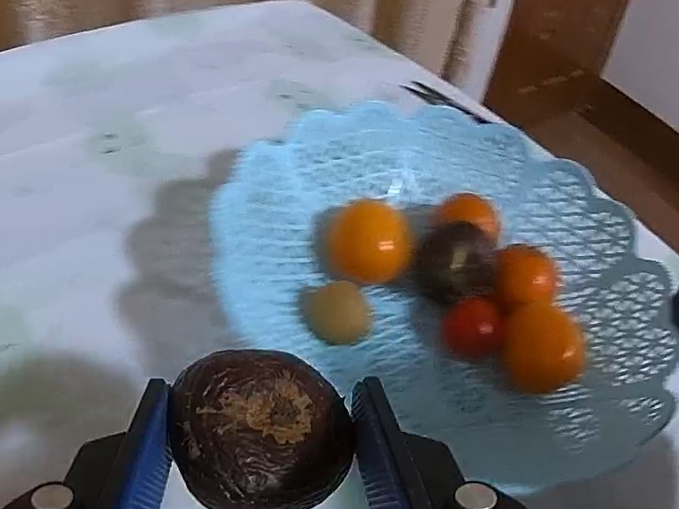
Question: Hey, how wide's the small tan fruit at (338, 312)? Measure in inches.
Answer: About 1.1 in.

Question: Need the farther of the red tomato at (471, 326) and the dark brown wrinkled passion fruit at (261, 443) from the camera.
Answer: The red tomato.

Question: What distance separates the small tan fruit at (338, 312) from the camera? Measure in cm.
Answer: About 22.7 cm.

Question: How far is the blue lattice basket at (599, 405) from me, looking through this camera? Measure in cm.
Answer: About 19.6 cm.

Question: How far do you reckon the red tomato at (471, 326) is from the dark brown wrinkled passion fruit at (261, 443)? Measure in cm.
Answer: About 15.0 cm.

